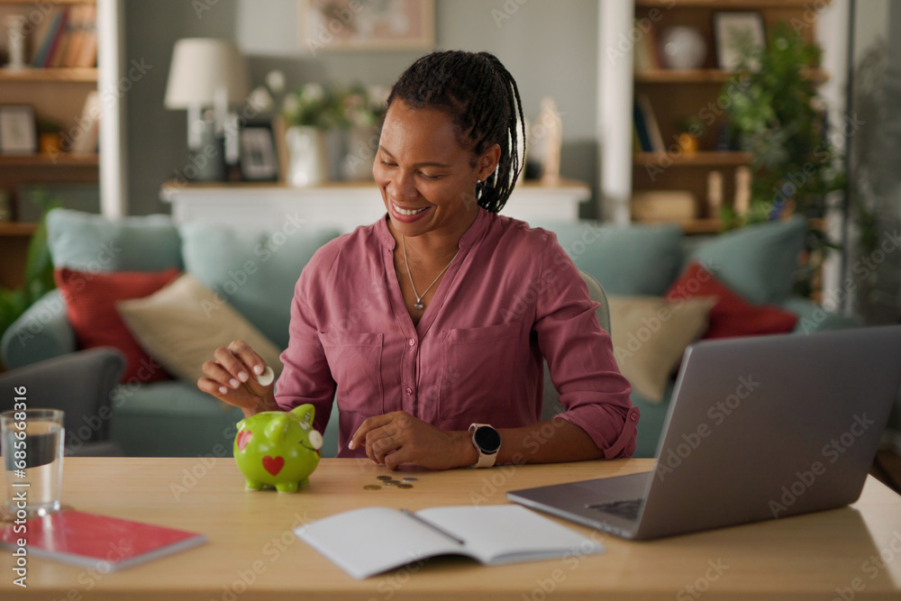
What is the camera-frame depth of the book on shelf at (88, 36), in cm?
430.1
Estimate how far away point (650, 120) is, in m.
4.438
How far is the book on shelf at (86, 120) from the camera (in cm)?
438.3
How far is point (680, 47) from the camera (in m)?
4.395
